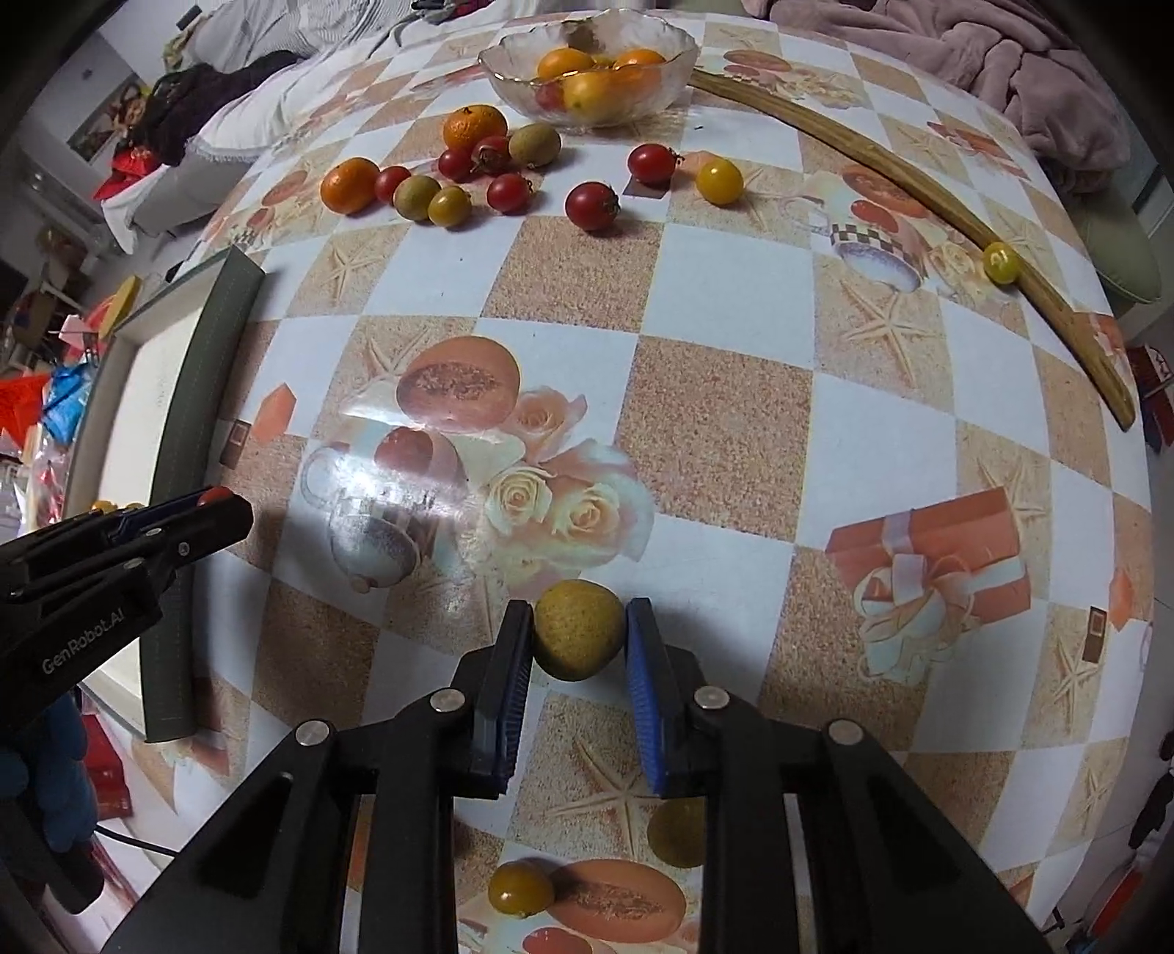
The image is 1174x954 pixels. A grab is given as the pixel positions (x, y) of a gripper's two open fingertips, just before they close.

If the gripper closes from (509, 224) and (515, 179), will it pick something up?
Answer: Yes

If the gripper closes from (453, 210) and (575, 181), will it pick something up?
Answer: No

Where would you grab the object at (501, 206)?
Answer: [[495, 225], [533, 179]]

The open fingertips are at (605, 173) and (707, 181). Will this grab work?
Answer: No

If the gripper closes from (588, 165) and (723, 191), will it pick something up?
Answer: No

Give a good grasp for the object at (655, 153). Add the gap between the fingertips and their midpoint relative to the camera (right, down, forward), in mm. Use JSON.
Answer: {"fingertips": [[616, 186], [683, 154]], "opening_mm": 44, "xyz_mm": [36, -159, 172]}

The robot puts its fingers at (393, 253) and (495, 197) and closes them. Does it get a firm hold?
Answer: No

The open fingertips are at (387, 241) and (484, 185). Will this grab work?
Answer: Yes

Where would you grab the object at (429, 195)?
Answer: [[412, 239], [464, 183]]

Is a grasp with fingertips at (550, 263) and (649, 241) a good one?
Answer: No

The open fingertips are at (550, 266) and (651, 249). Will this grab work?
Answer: No

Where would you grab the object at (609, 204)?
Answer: [[548, 223], [641, 210]]

